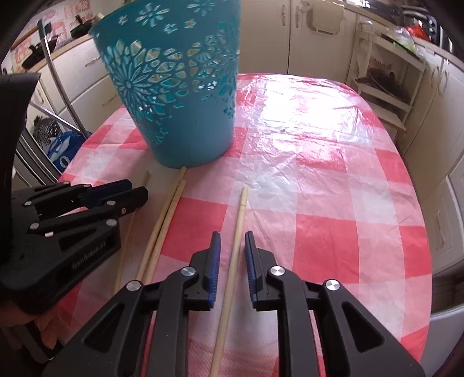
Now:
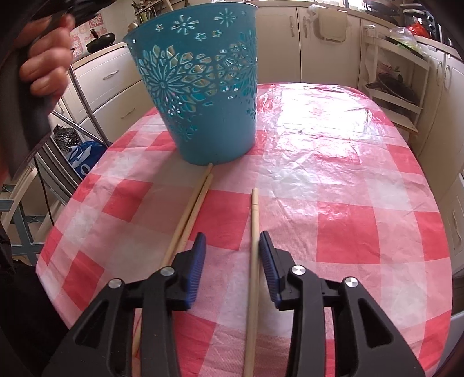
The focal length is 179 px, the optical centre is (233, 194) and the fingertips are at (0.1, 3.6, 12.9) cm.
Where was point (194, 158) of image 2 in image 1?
[166, 160]
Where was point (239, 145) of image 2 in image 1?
[215, 146]
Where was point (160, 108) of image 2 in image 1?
[128, 109]
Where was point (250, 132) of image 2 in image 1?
[228, 133]
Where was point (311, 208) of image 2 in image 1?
[289, 223]
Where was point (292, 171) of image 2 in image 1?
[271, 178]
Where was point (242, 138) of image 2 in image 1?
[218, 139]
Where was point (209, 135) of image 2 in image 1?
[181, 138]
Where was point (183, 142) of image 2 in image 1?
[154, 144]
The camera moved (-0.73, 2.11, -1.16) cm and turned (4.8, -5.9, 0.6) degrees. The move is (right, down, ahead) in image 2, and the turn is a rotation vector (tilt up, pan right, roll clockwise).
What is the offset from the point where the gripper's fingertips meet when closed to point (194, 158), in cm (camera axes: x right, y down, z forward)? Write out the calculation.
Match in image 1: (166, 160)
Lens distortion: small
With the camera's turn undone = (166, 160) rotated by (-4.8, 5.9, -0.6) degrees = (187, 177)
Disparity in y = 177 - 158 = 19 px
Pixels from centre = 177 - 194 = -17 px
Depth = (focal length * move down - pixels from centre * move ahead) / disparity = (179 * 2.11 - (-17) * (-1.16)) / 19 = (377.69 - 19.72) / 19 = 357.97 / 19 = 18.8 cm
Right of the camera ~ -4.2 cm
Down from the camera ~ -3.9 cm
From the fingertips = (right, down, depth) - fingertips = (-4.2, -3.9, 18.8) - (0.1, 3.6, 12.9) = (-4.3, -7.5, 5.9) cm
Would the fingertips close on that exact spot? no
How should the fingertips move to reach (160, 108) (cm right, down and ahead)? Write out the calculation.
Match in image 1: (128, 109)
Lens distortion: too large to triangulate
Estimated depth ~ 15.2 cm
Right of the camera ~ -7.2 cm
Down from the camera ~ -8.4 cm
From the fingertips = (right, down, depth) - fingertips = (-7.2, -8.4, 15.2) - (0.1, 3.6, 12.9) = (-7.3, -12.0, 2.3) cm
Would the fingertips close on that exact spot? no
